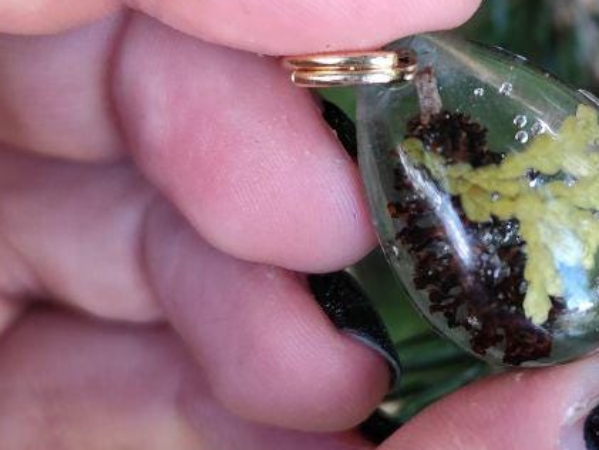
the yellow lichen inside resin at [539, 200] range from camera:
11.8 cm
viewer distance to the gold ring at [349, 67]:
12.5 cm
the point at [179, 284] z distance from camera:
15.1 cm
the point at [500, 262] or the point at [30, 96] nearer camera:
the point at [500, 262]
